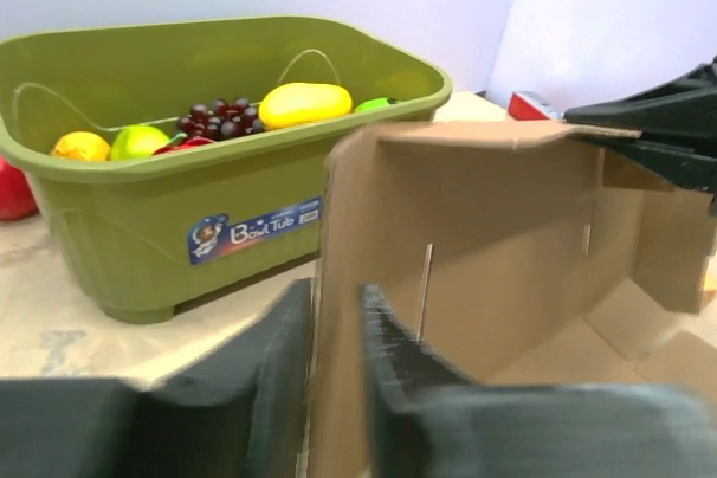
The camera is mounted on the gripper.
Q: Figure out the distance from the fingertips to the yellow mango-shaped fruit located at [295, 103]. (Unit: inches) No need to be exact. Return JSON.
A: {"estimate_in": 15}
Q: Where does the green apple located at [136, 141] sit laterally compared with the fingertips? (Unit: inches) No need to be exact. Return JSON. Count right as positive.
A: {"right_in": -8}
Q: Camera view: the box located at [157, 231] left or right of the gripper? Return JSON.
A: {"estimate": "left"}
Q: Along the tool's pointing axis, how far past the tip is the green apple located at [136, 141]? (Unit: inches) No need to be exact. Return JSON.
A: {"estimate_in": 11}
